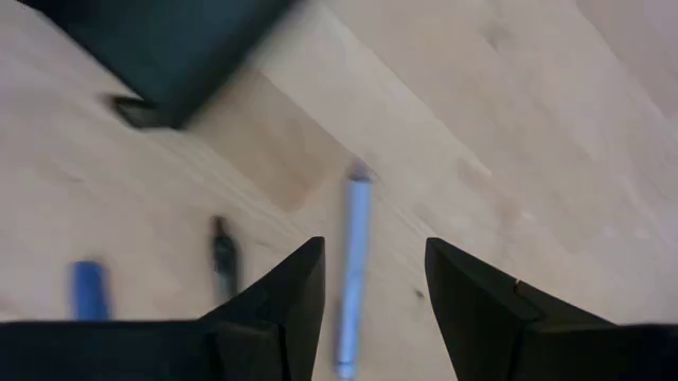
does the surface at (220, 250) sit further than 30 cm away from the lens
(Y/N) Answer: N
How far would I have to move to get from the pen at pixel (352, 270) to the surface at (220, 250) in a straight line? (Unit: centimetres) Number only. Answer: 7.7
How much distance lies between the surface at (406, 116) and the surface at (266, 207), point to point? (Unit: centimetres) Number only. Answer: 9.4
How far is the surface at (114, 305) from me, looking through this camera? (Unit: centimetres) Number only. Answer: 19.6
